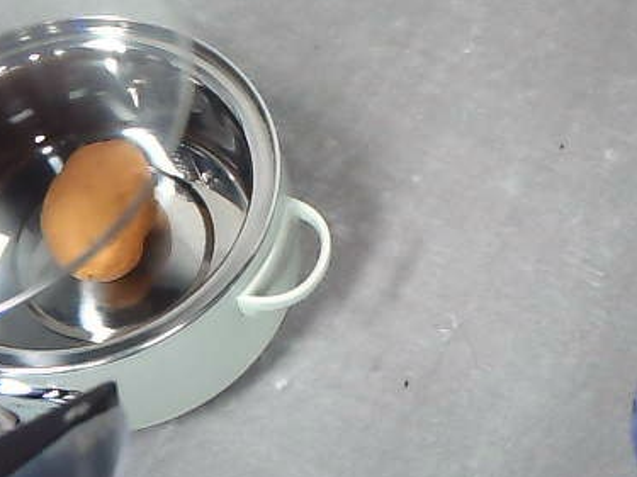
From the camera, how far is the pot seen at [221, 357]? Measure in cm.
45.9
Depth of the orange-brown potato seen at [97, 209] from the viewer? Measure in cm.
47.3
Estimate the true distance between the pot seen at [221, 357] and the orange-brown potato seen at [97, 209]. Measure in cm.
11.6
the depth at the surface at [374, 328]? Measure in cm.
53.9
What distance separates the surface at [343, 97] from the camera? Measure in cm.
63.5
What's the distance from my viewpoint to the surface at [586, 465]? Measure in cm.
48.7
need distance the surface at [374, 328] to the surface at [318, 352]
Measure in cm.
4.3
For this image, determine the depth of the surface at [106, 297]. Measure in cm.
50.3
